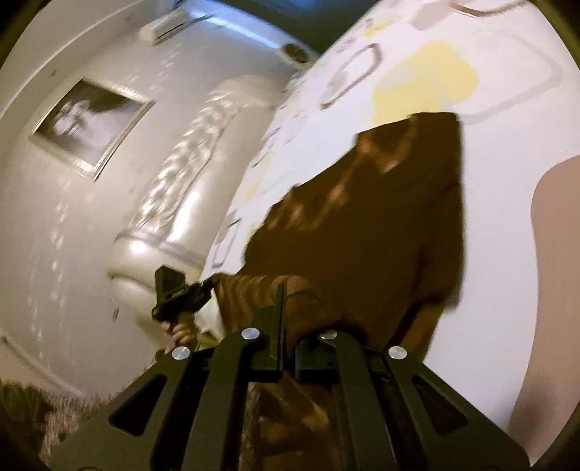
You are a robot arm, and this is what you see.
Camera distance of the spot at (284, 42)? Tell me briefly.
Looks like 80.6 inches.
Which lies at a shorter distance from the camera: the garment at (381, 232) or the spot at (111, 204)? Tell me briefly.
The garment at (381, 232) is in front.
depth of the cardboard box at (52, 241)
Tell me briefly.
I can't answer that: there isn't a cardboard box in the photo.
